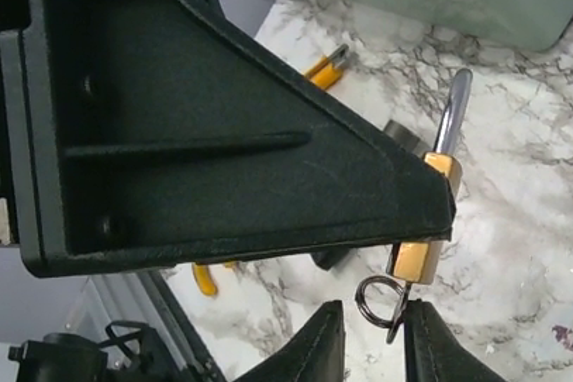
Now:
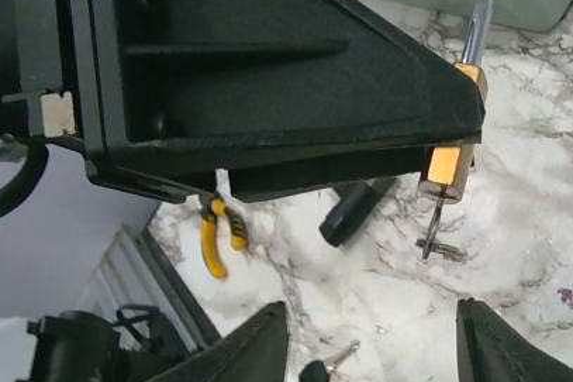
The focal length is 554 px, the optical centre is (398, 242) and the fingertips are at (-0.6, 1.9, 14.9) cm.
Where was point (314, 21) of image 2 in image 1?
[274, 111]
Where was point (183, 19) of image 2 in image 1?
[133, 105]
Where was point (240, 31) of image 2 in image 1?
[194, 120]
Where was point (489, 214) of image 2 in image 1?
[483, 243]
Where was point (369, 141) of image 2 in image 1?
[331, 242]
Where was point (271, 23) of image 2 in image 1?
[228, 111]
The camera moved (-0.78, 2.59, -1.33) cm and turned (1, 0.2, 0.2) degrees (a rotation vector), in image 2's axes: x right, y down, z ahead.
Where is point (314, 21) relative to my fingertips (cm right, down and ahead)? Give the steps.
Match in image 1: (274, 111)
Lens distortion: small
Without the rotation = (274, 111) rotated by (-1, -0.2, -0.2) degrees = (272, 122)
Disparity in y = 122 − 21 = 101 px
Pixels from centre = 122 − 242 = -120 px
Depth = (focal length × move down − pixels from centre × move ahead) ÷ disparity = (554 × 2.59 − (-120) × (-1.33)) ÷ 101 = (1434.86 − 159.6) ÷ 101 = 1275.26 ÷ 101 = 12.6 cm
Right of the camera = (x − centre x) × depth ÷ focal length = (314 − 398) × 12.6 ÷ 554 = -1.9 cm
Down from the camera = (y − centre y) × depth ÷ focal length = (21 − 242) × 12.6 ÷ 554 = -5.0 cm
From the fingertips = (right, down, depth) − fingertips = (-1.9, -5.0, 12.6) − (-0.6, 1.9, 14.9) = (-1.3, -6.9, -2.3) cm
Between the fingers? no
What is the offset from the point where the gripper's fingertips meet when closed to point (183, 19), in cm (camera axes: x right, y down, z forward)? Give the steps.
Match in image 1: (133, 105)
Lens distortion: small
Without the rotation = (133, 105) rotated by (-1, -0.2, -0.2) degrees = (131, 116)
Disparity in y = 116 − 19 = 97 px
Pixels from centre = 116 − 242 = -126 px
Depth = (focal length × move down − pixels from centre × move ahead) ÷ disparity = (554 × 2.59 − (-126) × (-1.33)) ÷ 97 = (1434.86 − 167.58) ÷ 97 = 1267.28 ÷ 97 = 13.1 cm
Right of the camera = (x − centre x) × depth ÷ focal length = (183 − 398) × 13.1 ÷ 554 = -5.1 cm
Down from the camera = (y − centre y) × depth ÷ focal length = (19 − 242) × 13.1 ÷ 554 = -5.3 cm
From the fingertips = (right, down, depth) − fingertips = (-5.1, -5.3, 13.1) − (-0.6, 1.9, 14.9) = (-4.5, -7.2, -1.8) cm
Between the fingers? no
